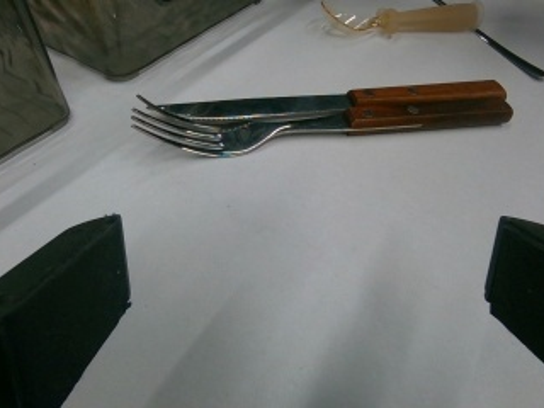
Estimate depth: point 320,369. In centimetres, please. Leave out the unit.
12.2
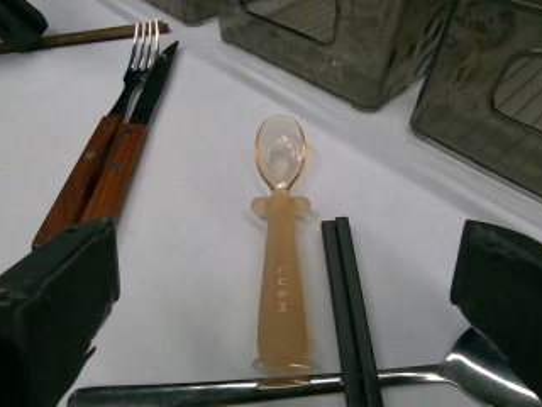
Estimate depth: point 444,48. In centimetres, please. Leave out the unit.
17.7
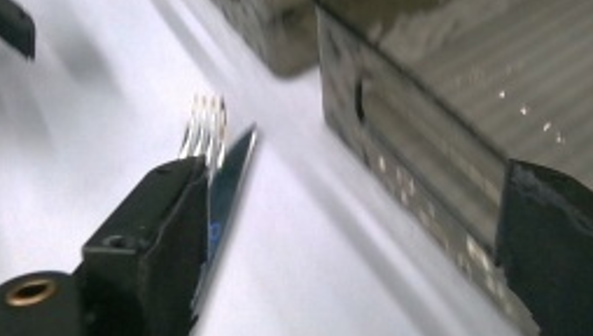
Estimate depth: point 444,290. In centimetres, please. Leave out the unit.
20.3
